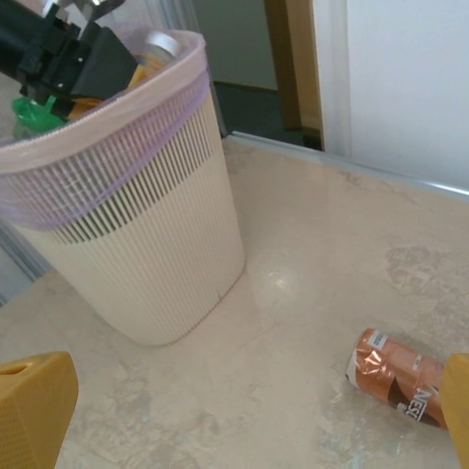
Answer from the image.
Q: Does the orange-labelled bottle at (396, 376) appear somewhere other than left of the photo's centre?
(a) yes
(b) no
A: a
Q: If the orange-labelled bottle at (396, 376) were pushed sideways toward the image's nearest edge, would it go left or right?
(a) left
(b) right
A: b
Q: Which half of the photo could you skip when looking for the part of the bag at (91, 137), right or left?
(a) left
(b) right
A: b
